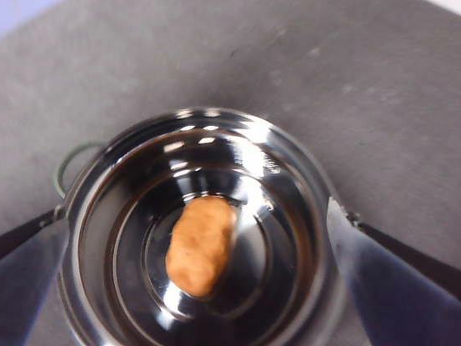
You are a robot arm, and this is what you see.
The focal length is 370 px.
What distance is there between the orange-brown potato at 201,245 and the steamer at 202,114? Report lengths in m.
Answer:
0.120 m
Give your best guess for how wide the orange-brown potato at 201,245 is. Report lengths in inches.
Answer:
2.2 in
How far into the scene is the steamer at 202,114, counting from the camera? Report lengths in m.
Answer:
0.355 m
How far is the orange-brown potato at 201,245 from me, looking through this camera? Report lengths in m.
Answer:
0.333 m
